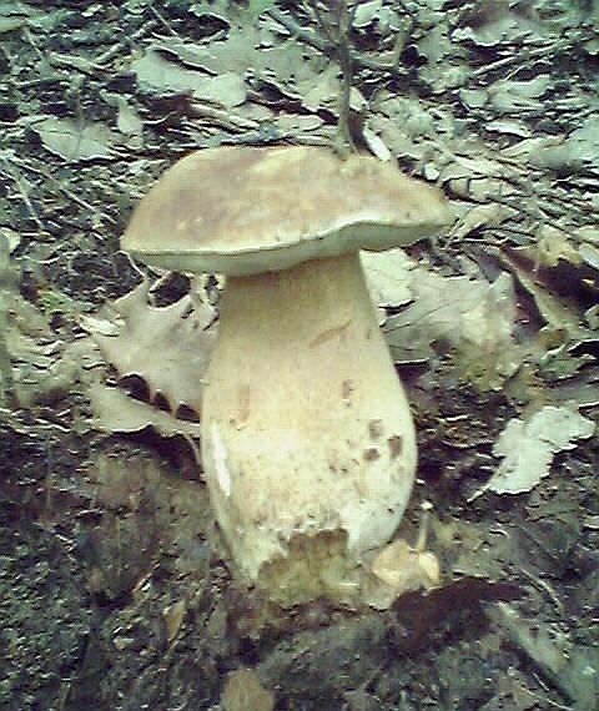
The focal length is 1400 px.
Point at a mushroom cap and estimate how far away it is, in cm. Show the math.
Location: (278, 211)
Opposite edges: (131, 218), (443, 198)
Apparent size = √((443 − 131)² + (218 − 198)²) = 313 px
Physical size ≈ 9.8 cm
Distance from the camera = focal length × physical size / apparent size = 1400 × 9.8 / 313 = 43.8 cm
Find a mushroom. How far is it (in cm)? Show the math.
Location: (295, 353)
Opposite edges: (276, 147), (321, 593)
Apparent size = √((321 − 276)² + (593 − 147)²) = 448 px
Physical size ≈ 15.1 cm
Distance from the camera = focal length × physical size / apparent size = 1400 × 15.1 / 448 = 47.2 cm
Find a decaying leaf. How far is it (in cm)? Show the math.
Location: (459, 324)
Opposite edges: (404, 309), (519, 351)
Apparent size = √((519 − 404)² + (351 − 309)²) = 122 px
Physical size ≈ 5.1 cm
Distance from the camera = focal length × physical size / apparent size = 1400 × 5.1 / 122 = 58.5 cm
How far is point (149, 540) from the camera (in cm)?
49.9
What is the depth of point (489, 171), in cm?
73.2
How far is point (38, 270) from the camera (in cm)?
72.2
